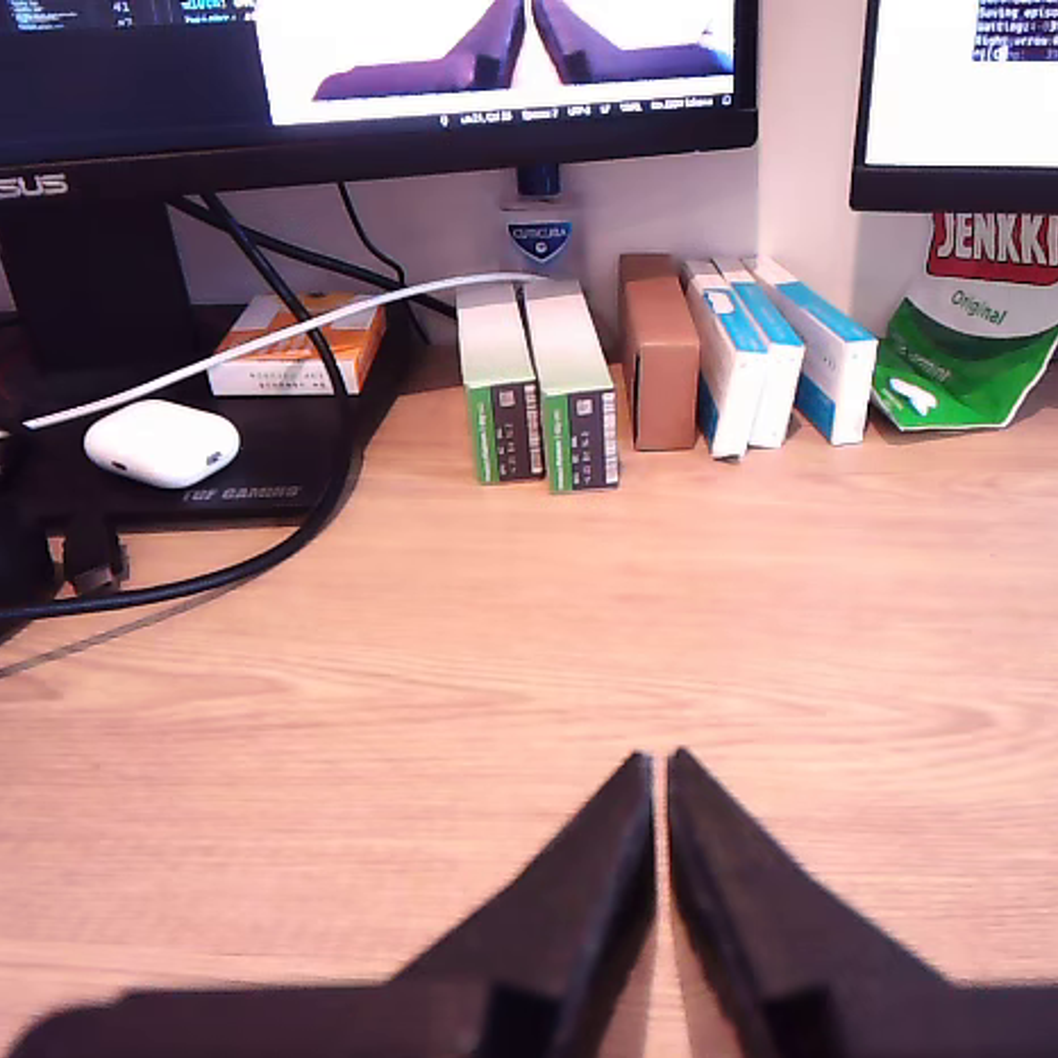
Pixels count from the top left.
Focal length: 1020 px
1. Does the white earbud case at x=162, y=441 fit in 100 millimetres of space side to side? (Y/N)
Y
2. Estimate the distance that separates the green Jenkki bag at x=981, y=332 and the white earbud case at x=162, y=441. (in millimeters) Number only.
402
